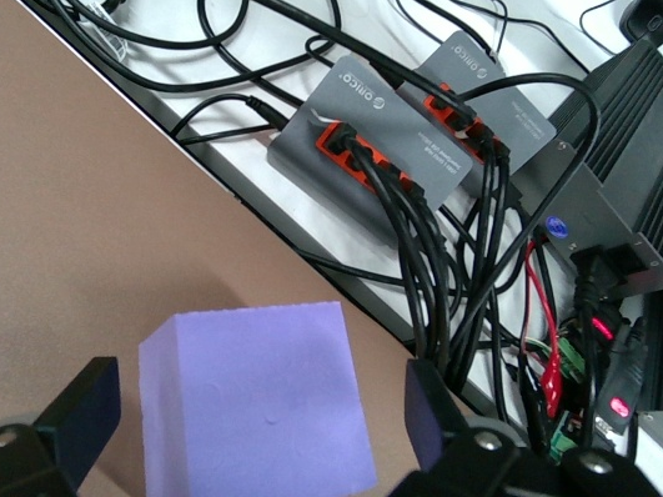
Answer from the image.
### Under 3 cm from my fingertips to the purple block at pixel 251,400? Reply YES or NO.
YES

